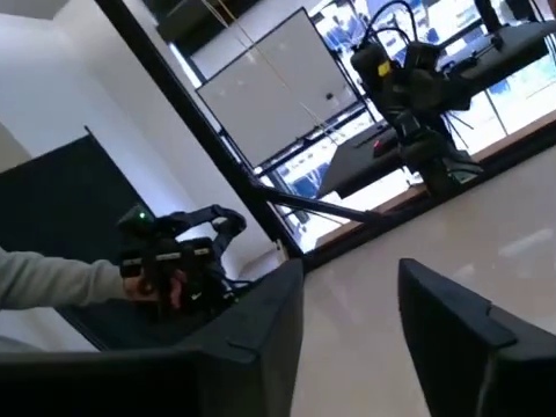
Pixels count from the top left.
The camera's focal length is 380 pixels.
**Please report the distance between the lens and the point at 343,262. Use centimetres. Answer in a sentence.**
Along the camera's viewing axis, the point at 343,262 is 77.6 cm out.

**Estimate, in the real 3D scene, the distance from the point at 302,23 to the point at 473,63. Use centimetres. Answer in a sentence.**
Between the point at 302,23 and the point at 473,63, the distance is 231.2 cm.

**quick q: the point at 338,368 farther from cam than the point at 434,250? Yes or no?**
no

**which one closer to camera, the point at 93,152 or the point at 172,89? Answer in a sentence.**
Out of the point at 93,152 and the point at 172,89, closest to the camera is the point at 172,89.

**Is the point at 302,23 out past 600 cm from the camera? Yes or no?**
no

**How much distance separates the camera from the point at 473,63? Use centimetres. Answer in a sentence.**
The distance from the camera to the point at 473,63 is 97.8 cm.

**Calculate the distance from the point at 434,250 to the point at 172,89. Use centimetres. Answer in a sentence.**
In the real scene, the point at 434,250 and the point at 172,89 are separated by 55.8 cm, point to point.

